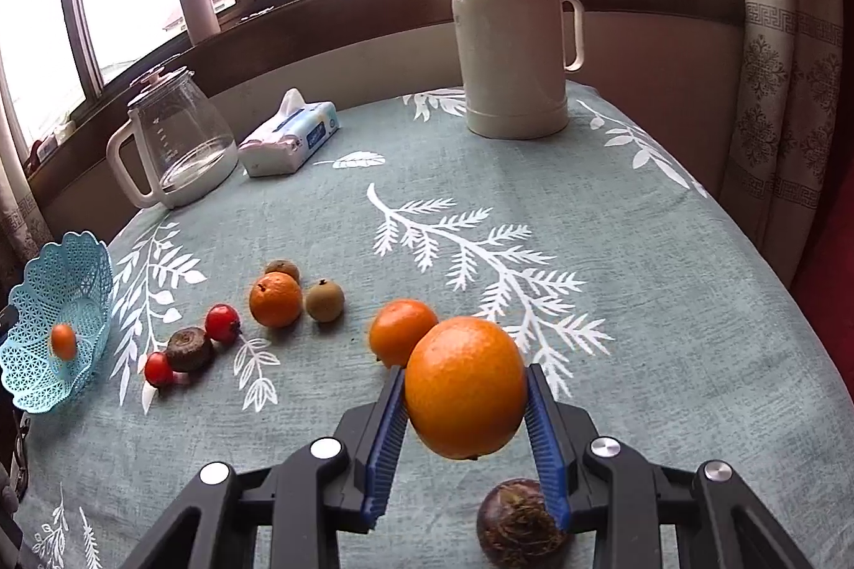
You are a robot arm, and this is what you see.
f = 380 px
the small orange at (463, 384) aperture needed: 1.3 in.
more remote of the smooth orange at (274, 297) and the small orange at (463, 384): The smooth orange.
